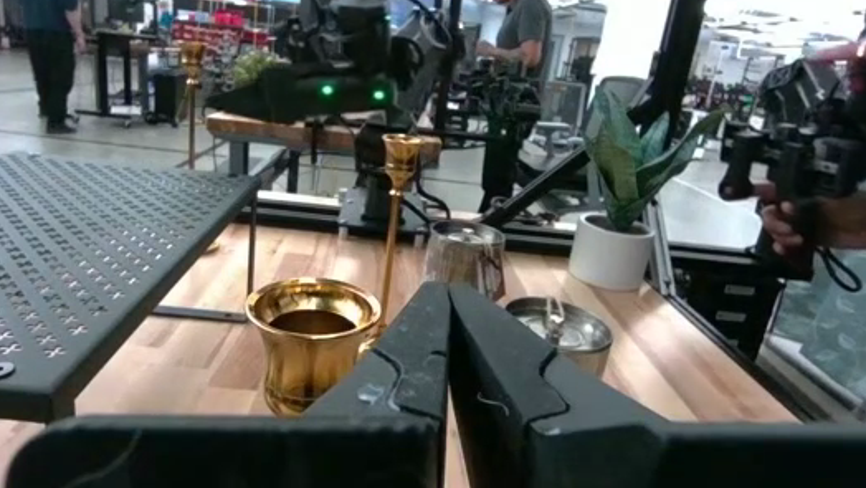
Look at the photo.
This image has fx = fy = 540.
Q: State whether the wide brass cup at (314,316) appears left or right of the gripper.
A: left
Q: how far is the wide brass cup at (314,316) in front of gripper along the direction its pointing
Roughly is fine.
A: 24 cm
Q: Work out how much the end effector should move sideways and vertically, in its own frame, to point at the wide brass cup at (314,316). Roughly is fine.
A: left: 7 cm, down: 14 cm
